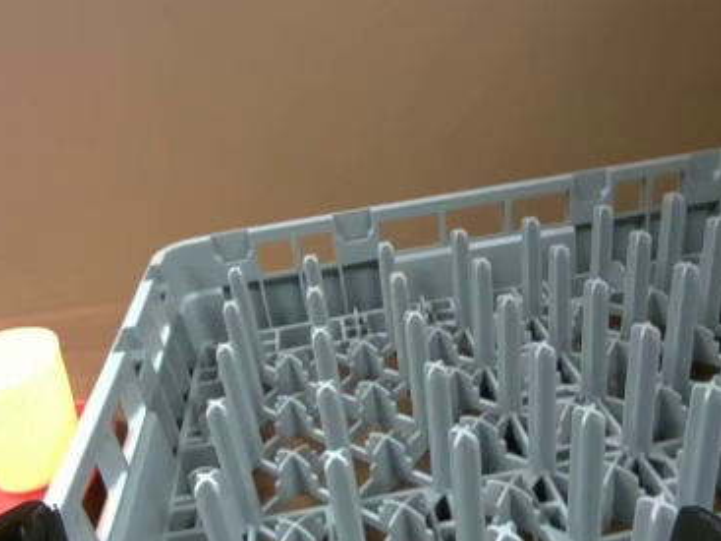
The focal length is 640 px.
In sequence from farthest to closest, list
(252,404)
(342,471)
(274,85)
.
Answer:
(274,85)
(252,404)
(342,471)

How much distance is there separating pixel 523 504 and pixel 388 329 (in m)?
0.19

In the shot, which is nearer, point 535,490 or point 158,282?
point 535,490

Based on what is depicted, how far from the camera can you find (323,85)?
0.58m

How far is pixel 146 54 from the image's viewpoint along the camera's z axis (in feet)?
1.85

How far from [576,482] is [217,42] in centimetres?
46.4

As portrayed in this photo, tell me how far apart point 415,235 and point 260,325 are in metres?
0.14

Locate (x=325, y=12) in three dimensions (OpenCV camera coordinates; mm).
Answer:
(-30, -220, 556)

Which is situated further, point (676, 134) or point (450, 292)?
point (676, 134)

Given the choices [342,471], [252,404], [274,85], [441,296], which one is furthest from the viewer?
[274,85]

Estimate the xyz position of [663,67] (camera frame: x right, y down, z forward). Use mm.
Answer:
(274, -183, 583)

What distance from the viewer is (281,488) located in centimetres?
33.9

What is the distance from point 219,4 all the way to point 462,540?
470mm

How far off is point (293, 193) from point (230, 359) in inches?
11.14

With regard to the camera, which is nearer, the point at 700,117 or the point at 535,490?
the point at 535,490

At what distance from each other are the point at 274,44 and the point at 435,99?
0.494 ft

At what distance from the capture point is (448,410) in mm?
307

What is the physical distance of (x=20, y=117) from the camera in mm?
581

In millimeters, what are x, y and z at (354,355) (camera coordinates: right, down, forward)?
(-4, 59, 440)

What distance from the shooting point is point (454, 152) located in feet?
1.99

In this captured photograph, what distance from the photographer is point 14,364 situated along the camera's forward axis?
384mm

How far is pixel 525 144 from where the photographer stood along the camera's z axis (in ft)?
1.98

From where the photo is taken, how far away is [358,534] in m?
0.30
